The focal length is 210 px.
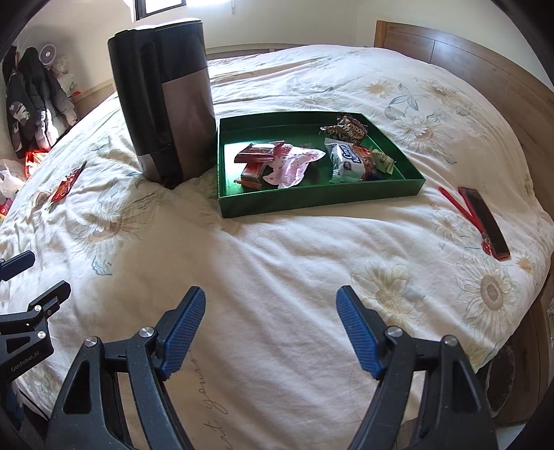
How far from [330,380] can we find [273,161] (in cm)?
27.9

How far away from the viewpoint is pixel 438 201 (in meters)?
0.26

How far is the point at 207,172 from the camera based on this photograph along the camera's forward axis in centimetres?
30.6

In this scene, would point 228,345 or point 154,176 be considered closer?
point 228,345

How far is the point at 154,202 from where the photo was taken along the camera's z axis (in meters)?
0.25

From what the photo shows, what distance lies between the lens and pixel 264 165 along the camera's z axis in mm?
288

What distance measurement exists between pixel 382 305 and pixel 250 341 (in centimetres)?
11.6

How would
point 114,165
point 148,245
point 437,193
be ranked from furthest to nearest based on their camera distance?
point 114,165 > point 437,193 > point 148,245

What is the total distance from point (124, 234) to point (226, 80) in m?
0.68

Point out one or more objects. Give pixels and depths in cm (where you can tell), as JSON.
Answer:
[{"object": "cream floral quilt", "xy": [277, 242], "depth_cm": 20.4}, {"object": "small pale green packet", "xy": [382, 162], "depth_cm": 29.5}, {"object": "green tray", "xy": [311, 199], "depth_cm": 25.2}, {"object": "red strap", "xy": [461, 210]}, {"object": "red-cased phone", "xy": [485, 223]}, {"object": "brown wrapped snack", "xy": [346, 129], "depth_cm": 30.1}]

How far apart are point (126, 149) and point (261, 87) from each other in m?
0.45

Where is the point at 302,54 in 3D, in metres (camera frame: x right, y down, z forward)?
(0.165, -0.930, 0.822)

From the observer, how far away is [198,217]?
0.24m

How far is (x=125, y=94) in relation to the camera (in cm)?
13.5

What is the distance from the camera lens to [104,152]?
1.158 feet

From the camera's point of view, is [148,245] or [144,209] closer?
[148,245]

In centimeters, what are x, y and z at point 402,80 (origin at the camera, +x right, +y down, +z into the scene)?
(36.7, -42.2, 39.5)

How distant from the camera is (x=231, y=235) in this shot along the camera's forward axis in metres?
0.21
